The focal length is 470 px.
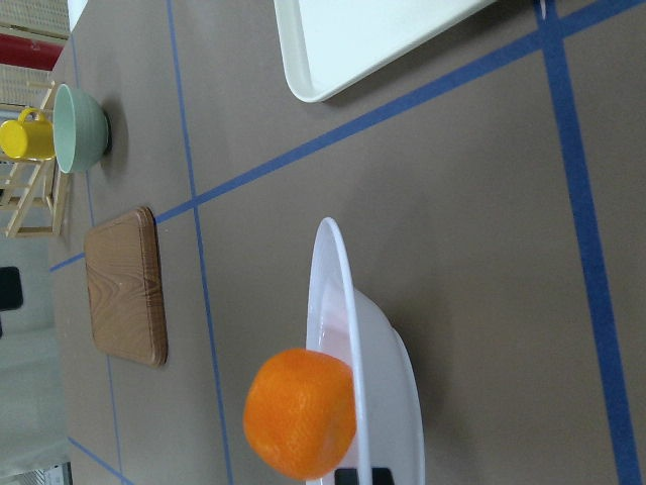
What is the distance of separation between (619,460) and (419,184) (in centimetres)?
17.4

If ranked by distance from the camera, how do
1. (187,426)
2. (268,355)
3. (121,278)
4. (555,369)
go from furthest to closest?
(121,278)
(187,426)
(268,355)
(555,369)

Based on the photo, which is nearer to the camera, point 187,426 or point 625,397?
point 625,397

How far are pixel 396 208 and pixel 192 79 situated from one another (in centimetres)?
31.7

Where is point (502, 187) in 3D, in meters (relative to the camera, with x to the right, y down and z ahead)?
(0.095, -0.029, 0.249)

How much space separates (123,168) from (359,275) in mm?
494

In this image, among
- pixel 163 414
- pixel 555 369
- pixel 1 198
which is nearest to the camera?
pixel 555 369

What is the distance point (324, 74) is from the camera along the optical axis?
34.5 centimetres

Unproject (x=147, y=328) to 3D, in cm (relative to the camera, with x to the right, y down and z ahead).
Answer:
(-23.5, 11.7, 62.1)

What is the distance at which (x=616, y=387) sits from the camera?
0.21 metres

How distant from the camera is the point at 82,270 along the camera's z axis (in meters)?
0.89

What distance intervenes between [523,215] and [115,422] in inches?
31.07

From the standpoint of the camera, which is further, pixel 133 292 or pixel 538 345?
pixel 133 292

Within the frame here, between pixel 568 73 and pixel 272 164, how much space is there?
24.6 centimetres

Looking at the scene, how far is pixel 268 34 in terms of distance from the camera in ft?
1.30

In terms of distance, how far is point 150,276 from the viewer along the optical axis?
2.004 feet

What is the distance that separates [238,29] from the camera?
431mm

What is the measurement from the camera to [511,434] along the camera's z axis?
25.3 centimetres

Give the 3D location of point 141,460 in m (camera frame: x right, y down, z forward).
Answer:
(-0.277, 0.332, 0.706)

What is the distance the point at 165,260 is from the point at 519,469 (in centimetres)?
47.3

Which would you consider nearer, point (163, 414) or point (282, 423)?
point (282, 423)

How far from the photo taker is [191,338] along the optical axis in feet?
1.81

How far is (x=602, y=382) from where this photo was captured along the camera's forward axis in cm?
21.7
